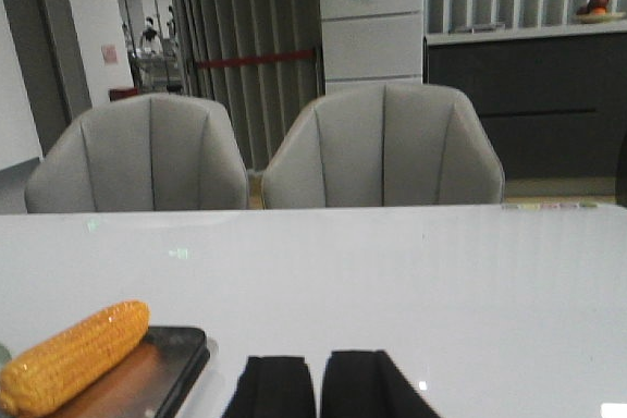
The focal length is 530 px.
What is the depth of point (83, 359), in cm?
39.6
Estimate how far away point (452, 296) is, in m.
0.585
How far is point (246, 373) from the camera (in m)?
0.112
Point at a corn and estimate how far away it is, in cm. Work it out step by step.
Location: (58, 368)
Endpoints: (0, 407), (148, 308)
Apparent size = √((148 − 0)² + (407 − 308)²) = 178 px
Physical size ≈ 13.2 cm
Depth = focal length × physical size ÷ apparent size = 530 × 13.2 ÷ 178 = 39.3 cm
